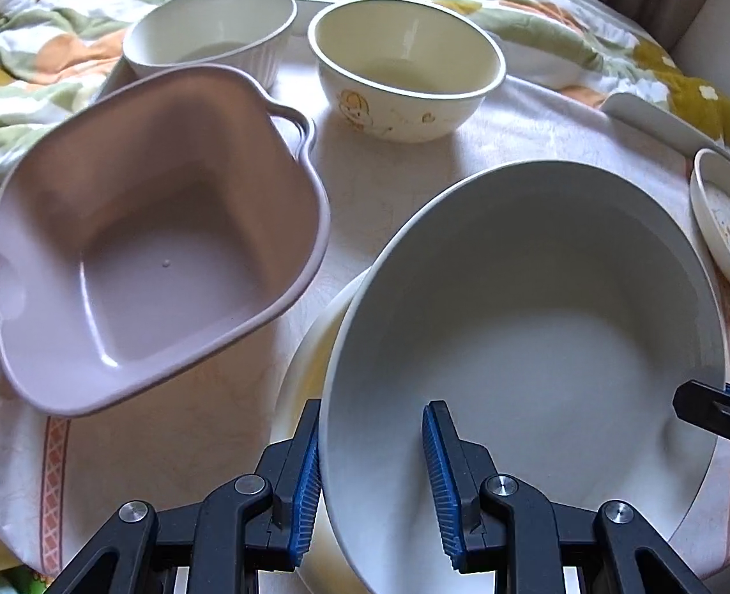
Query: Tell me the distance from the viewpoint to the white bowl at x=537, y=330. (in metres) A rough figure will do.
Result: 0.14m
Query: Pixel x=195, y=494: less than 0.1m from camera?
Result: nope
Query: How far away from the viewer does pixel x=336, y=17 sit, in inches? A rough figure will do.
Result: 8in
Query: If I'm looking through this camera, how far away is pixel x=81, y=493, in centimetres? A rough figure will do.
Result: 14cm
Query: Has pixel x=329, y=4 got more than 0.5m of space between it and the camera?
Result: nope
